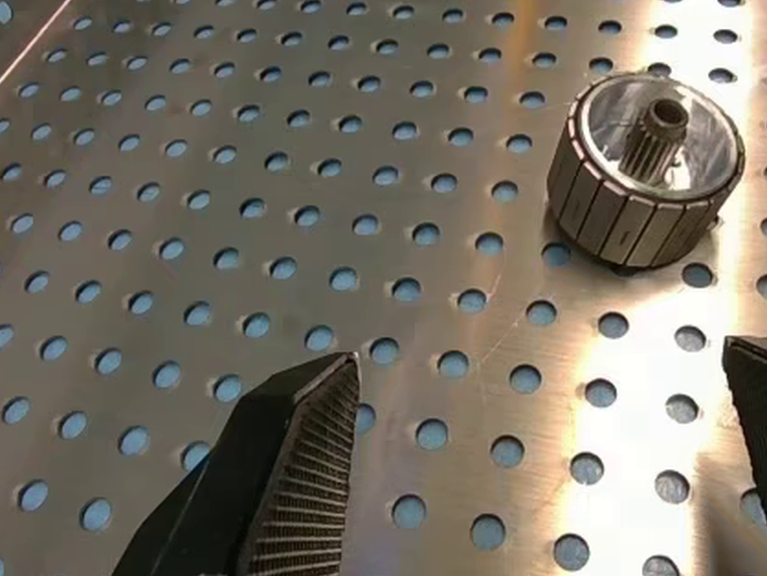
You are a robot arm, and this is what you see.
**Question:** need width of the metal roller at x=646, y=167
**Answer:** Around 3.5 centimeters across.

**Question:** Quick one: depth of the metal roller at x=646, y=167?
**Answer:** I'd estimate 14.3 centimeters.

